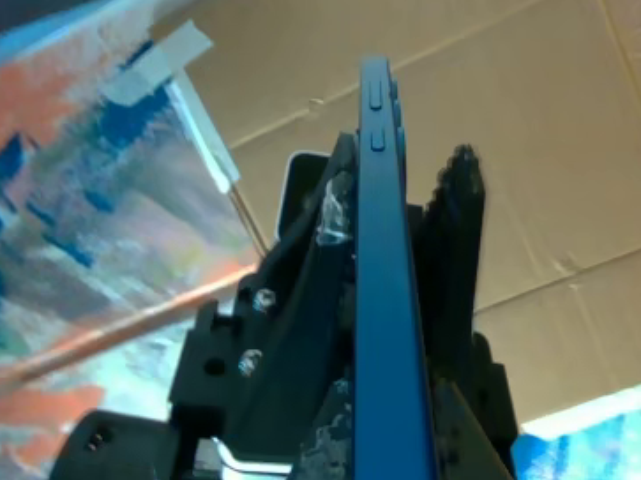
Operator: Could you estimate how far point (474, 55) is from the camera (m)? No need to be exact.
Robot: The camera is 0.77 metres from point (474, 55).
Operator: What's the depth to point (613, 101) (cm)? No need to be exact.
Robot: The depth is 75 centimetres.
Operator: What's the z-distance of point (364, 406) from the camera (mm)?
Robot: It's roughly 75 millimetres from the lens.
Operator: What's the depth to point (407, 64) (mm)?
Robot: It's roughly 787 millimetres from the lens.
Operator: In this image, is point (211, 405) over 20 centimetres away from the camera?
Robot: No.
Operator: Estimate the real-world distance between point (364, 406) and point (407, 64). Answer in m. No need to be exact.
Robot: Straight line: 0.77 metres.
